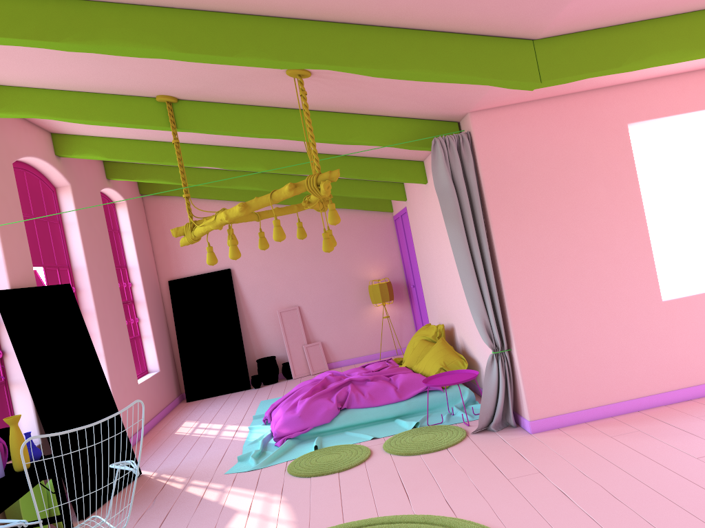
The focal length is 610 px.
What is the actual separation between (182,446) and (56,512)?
238 centimetres

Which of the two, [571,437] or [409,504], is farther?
[571,437]

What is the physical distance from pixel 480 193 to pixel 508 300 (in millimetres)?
1005

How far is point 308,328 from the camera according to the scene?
11.4 metres

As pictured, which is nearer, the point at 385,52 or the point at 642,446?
the point at 385,52

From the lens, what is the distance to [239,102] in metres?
5.60

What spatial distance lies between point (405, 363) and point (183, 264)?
17.3 feet

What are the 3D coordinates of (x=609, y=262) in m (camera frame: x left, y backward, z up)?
(-2.32, -5.51, 0.08)

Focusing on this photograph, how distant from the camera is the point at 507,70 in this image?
12.3 ft

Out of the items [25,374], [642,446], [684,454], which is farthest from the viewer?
[25,374]

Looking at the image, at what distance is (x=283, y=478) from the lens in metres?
5.59

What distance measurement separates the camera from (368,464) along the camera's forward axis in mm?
5509

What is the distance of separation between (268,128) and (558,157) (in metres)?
2.65

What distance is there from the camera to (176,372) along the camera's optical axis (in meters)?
11.2

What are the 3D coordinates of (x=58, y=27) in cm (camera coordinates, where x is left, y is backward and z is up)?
(173, -360, 144)

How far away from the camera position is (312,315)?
37.3ft

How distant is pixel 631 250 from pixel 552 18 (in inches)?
110

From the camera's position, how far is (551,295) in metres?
5.48

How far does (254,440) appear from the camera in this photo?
7.09 metres

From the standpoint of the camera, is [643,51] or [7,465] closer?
[643,51]

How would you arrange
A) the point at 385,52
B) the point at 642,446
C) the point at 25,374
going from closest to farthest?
1. the point at 385,52
2. the point at 642,446
3. the point at 25,374

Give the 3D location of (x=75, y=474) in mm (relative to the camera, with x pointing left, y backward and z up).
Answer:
(2562, -5645, -1886)

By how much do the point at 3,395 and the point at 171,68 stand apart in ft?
11.3
